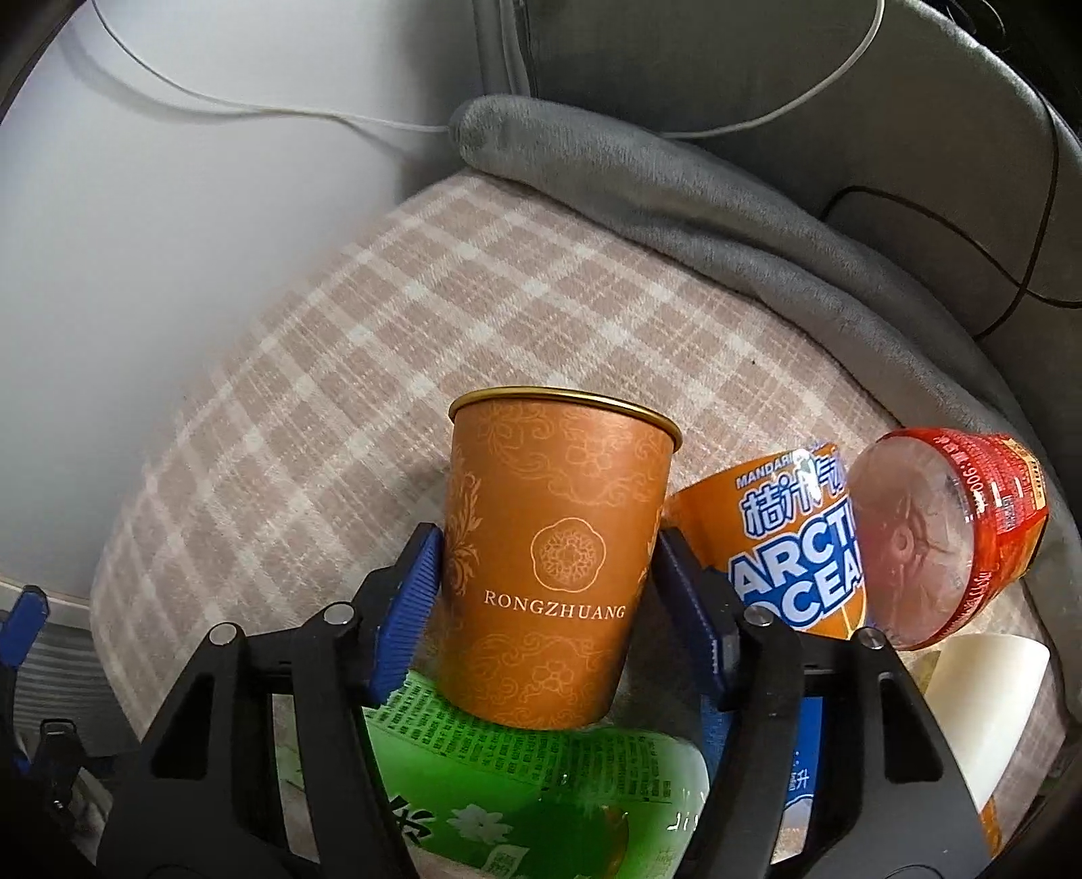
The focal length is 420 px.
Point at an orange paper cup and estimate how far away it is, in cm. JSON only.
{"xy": [555, 575], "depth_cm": 9.0}
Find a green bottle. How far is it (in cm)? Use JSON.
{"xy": [528, 785], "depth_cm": 7.6}
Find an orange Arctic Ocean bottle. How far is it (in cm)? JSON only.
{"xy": [798, 535], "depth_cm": 9.3}
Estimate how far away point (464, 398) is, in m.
0.106
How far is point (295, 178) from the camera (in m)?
0.210
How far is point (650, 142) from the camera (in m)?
0.180
